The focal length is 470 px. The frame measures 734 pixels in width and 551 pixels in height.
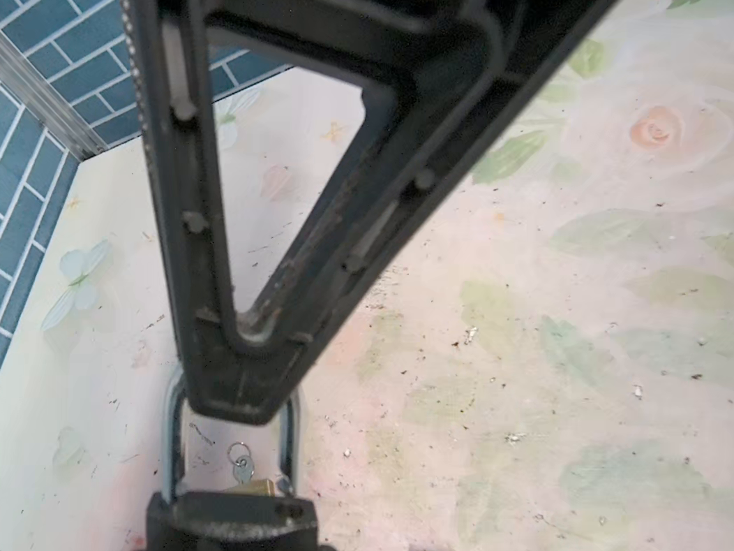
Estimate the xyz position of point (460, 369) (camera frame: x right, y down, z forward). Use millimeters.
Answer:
(49, 53, 303)

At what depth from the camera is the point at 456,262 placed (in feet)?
1.116

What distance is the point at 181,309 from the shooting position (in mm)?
69

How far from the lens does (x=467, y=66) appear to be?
0.073 m

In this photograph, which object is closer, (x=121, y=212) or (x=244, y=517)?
(x=244, y=517)

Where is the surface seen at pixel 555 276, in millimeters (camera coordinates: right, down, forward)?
(102, 2, 318)

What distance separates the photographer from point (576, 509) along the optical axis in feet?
0.836

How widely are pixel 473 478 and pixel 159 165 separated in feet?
0.830

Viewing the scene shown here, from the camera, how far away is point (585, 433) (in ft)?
0.889

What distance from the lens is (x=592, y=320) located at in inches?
11.79

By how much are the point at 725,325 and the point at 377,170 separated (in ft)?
0.857

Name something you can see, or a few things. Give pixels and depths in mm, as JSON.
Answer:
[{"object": "black padlock", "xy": [231, 529], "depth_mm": 79}]

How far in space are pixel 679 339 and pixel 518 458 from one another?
9.4cm

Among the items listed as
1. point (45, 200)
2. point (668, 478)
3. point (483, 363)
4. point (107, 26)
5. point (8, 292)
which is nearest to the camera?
point (668, 478)

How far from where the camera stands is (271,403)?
0.081m

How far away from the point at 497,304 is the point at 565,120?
5.39 inches

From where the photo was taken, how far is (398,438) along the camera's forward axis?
0.955ft

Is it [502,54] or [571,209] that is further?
[571,209]
